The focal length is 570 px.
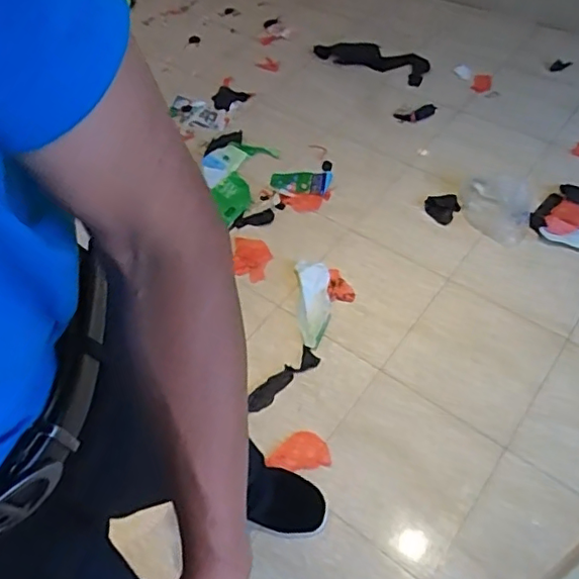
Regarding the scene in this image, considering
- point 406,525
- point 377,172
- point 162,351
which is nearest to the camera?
point 162,351

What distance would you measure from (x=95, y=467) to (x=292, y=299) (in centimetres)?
92.4

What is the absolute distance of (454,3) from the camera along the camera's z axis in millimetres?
1723

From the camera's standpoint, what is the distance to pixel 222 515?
13.16 inches

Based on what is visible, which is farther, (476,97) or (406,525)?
(476,97)

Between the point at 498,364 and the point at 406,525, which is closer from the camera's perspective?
the point at 406,525

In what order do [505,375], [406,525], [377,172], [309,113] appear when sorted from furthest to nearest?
[309,113], [377,172], [505,375], [406,525]

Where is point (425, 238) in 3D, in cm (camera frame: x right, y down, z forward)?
(33.9, -12.6, 138.5)

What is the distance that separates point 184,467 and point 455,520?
85.2 centimetres

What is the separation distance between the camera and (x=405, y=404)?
3.851ft

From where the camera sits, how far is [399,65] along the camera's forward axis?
1.681 meters

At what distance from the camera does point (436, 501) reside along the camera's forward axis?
1061mm

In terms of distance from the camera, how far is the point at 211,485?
1.083 feet

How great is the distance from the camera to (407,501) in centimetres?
107.2

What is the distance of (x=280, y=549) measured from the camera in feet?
3.455

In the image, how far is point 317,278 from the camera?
4.529ft

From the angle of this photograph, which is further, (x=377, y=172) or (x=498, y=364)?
(x=377, y=172)

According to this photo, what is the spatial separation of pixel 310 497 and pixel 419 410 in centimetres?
27.6

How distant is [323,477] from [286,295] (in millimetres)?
437

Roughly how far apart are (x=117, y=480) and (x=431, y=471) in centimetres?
75.4

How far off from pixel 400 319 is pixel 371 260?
0.593 ft

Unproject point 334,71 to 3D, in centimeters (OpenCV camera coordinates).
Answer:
(14.6, -70.2, 177.4)

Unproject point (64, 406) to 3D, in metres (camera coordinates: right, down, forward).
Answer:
(-0.138, 0.071, 0.362)
